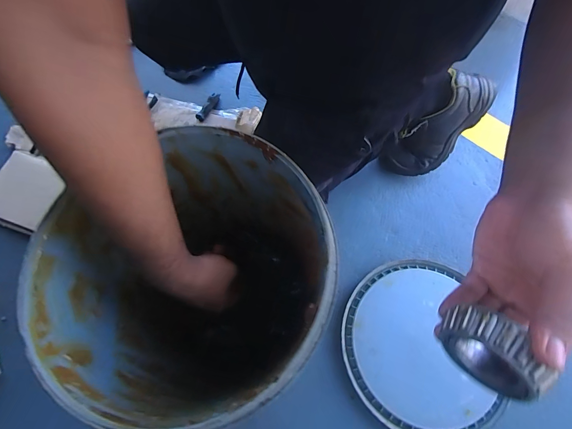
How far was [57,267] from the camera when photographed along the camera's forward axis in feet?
1.130

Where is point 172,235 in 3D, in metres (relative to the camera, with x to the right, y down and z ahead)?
(-0.116, 0.020, 0.318)

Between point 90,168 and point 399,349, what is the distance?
600 millimetres

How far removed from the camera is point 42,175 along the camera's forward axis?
79.6 cm

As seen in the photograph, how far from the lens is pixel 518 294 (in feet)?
0.840

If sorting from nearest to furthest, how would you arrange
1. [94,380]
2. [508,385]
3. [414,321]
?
[508,385]
[94,380]
[414,321]

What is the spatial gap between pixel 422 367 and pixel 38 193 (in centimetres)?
96.5

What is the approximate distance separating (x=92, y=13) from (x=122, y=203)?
0.451ft

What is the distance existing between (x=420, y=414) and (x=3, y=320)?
0.860 meters

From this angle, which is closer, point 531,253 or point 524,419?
point 531,253

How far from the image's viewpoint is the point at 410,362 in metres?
0.596

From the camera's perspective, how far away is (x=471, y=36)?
14.43 inches

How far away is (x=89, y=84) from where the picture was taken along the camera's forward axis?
0.206m

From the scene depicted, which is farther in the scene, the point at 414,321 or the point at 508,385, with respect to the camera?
the point at 414,321

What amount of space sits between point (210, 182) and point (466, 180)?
2.015ft

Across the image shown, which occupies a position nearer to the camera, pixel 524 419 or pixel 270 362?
pixel 270 362

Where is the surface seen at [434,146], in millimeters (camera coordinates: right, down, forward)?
(321, -150, 657)

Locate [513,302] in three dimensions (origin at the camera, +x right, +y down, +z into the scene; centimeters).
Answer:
(19.1, 7.3, 26.2)

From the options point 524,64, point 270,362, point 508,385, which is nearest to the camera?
point 508,385

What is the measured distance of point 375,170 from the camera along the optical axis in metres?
0.752

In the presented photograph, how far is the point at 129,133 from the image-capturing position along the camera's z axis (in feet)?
0.793

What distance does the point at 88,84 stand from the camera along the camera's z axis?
206 mm

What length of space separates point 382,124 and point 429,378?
0.470m
